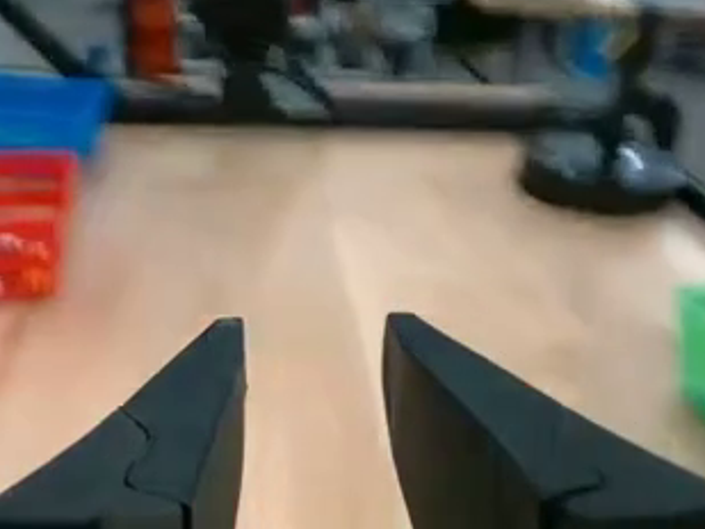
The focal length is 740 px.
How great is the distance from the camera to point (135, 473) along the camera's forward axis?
0.197 feet

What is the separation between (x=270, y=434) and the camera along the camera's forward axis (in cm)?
34.7

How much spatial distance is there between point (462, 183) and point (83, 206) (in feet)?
1.046

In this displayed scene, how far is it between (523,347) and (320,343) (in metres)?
0.114

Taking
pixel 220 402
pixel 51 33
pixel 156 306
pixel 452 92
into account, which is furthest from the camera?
pixel 452 92

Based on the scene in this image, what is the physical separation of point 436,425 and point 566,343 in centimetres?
37.8

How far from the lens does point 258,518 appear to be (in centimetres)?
30.4

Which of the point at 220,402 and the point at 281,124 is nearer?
the point at 220,402

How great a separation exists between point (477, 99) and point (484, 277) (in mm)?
387

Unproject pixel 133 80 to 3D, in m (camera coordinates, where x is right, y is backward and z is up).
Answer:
(-0.230, -0.740, 0.193)

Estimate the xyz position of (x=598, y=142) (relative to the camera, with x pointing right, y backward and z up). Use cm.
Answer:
(21.4, -68.7, 11.0)

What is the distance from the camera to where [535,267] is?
52.5 cm

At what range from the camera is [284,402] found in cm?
37.0

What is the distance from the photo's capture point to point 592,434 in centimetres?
7.4

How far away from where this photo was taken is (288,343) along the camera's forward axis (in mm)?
414

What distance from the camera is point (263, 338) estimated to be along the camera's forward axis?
41.5cm

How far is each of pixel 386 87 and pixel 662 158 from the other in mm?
309

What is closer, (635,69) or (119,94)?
(635,69)

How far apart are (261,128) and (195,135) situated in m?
0.070

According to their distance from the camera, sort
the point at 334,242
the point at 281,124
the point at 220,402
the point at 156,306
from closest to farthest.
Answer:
the point at 220,402, the point at 156,306, the point at 334,242, the point at 281,124

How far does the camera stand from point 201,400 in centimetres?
7.6

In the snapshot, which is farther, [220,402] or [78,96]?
[78,96]

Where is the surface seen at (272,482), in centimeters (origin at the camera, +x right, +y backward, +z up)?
(-3.6, -32.2, -9.4)
